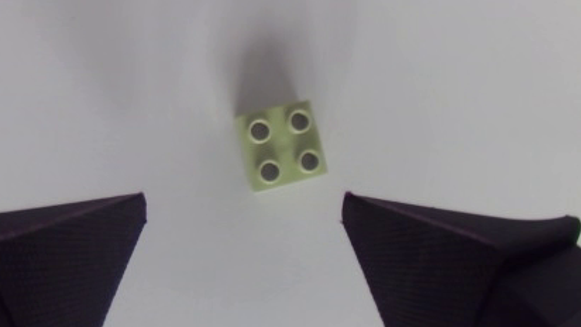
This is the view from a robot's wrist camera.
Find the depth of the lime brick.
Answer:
0.127 m.
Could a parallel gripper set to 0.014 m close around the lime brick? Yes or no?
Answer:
No.
